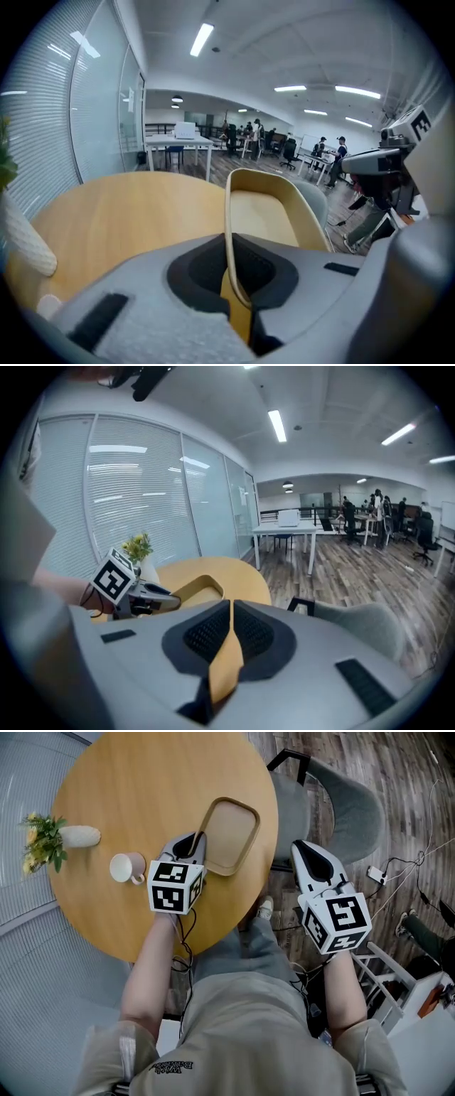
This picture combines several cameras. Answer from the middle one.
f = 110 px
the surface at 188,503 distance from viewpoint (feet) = 4
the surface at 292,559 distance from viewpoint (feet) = 7
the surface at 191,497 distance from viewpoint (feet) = 4
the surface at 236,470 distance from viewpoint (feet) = 8
